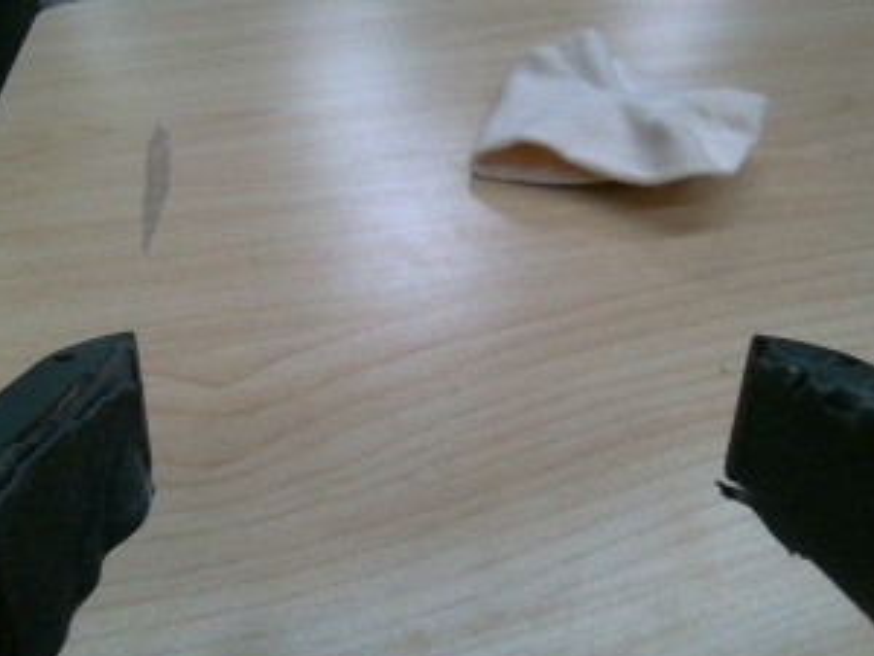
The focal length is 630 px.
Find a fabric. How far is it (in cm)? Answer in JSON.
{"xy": [589, 123], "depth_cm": 22.5}
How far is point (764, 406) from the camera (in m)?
0.085
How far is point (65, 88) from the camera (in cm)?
29.9
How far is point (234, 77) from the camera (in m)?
0.306
